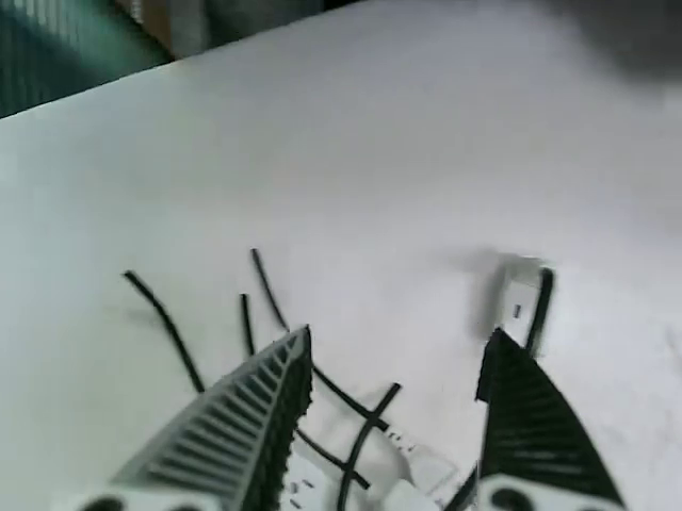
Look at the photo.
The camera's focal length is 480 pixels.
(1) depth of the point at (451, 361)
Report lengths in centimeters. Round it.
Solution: About 25cm from the camera.
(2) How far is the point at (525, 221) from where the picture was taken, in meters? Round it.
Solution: Depth: 0.25m.
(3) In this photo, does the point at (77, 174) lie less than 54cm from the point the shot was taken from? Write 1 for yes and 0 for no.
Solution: 1
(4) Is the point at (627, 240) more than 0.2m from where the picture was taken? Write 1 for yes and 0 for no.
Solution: 1
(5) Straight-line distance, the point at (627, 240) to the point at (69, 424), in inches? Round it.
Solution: roughly 13in
